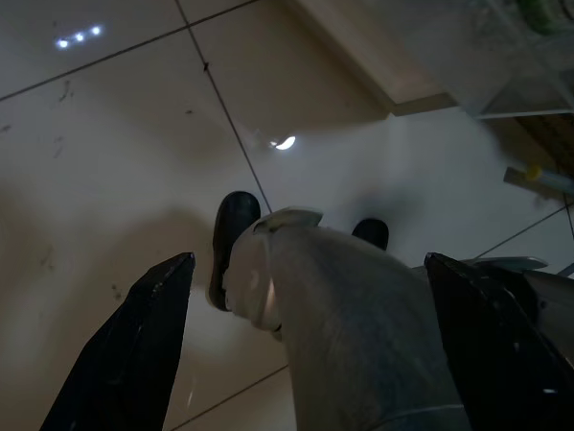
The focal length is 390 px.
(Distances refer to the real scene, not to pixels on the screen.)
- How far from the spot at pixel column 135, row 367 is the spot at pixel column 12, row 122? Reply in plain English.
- The distance separating the spot at pixel column 12, row 122 and the spot at pixel column 135, row 367 is roughly 58.9 centimeters.
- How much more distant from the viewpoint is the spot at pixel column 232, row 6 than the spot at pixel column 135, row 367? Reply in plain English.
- The depth gap between the spot at pixel column 135, row 367 and the farther spot at pixel column 232, row 6 is 49.0 centimeters.
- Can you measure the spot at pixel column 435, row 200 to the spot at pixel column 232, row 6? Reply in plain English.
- The vector from the spot at pixel column 435, row 200 to the spot at pixel column 232, row 6 has a length of 43.7 centimeters.
